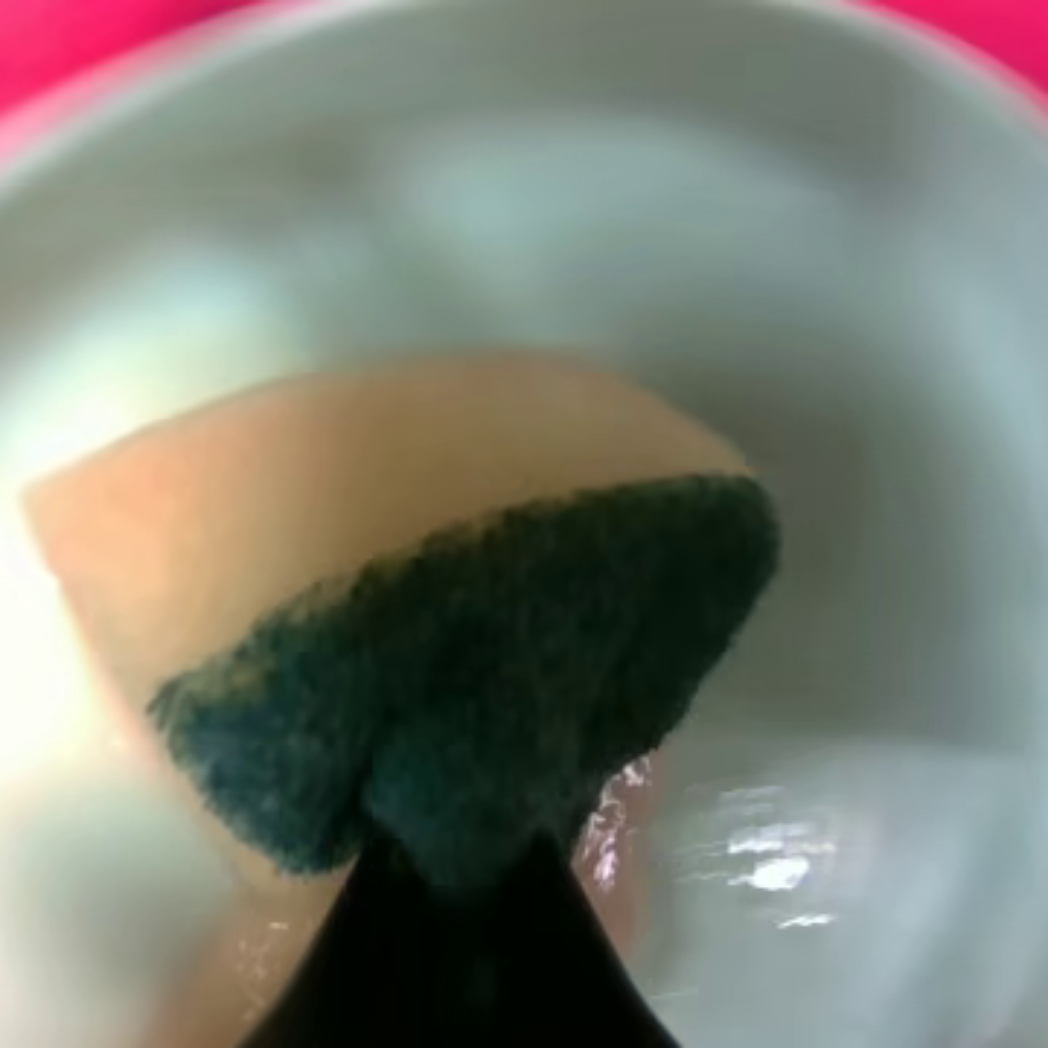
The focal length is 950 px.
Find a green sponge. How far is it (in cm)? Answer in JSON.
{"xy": [429, 708], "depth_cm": 8.5}
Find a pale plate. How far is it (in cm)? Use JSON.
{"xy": [735, 193], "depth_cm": 9.9}
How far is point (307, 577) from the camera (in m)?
0.088
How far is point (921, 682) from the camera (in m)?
0.128
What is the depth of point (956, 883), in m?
0.140
